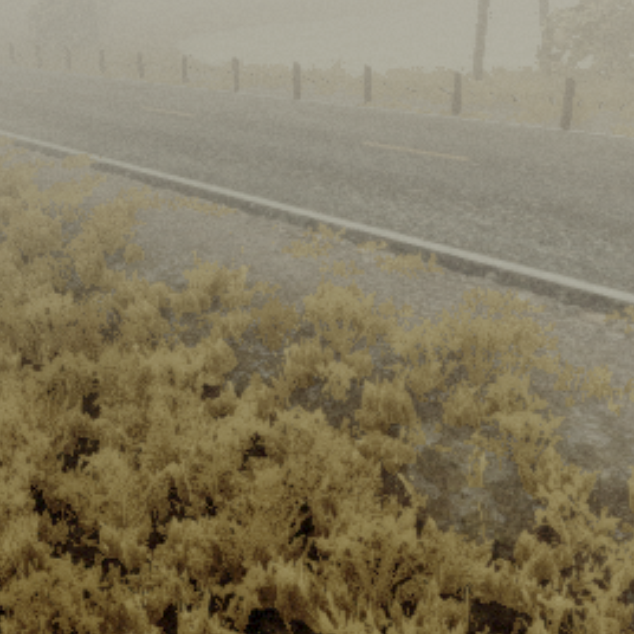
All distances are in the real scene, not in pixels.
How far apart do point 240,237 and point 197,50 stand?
30280 millimetres

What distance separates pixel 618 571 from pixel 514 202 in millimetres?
7022

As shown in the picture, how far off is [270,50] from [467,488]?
113 ft

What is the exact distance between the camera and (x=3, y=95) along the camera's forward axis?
866 inches

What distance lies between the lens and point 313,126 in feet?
53.4

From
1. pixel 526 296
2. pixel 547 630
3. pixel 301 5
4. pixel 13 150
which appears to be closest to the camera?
pixel 547 630

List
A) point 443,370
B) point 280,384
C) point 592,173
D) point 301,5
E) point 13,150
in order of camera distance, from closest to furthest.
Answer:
point 280,384 → point 443,370 → point 592,173 → point 13,150 → point 301,5

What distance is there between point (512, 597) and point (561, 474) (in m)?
1.08

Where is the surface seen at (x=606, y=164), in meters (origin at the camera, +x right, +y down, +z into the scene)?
(4.54, -2.55, 12.94)

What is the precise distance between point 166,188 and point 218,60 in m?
22.5

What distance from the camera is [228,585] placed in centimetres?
473

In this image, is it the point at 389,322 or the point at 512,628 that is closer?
the point at 512,628

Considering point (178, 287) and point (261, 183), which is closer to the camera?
point (178, 287)

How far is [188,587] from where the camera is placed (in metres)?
4.97

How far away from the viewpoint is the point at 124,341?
734 centimetres

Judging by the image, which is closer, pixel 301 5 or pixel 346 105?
pixel 346 105

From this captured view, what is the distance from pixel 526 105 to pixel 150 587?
53.9 feet

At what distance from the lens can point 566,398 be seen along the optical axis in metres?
6.84

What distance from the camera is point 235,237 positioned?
10705 mm

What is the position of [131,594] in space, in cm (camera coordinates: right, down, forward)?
(-124, 179, 506)

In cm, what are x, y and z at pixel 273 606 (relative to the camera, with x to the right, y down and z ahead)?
(-32, 179, 505)
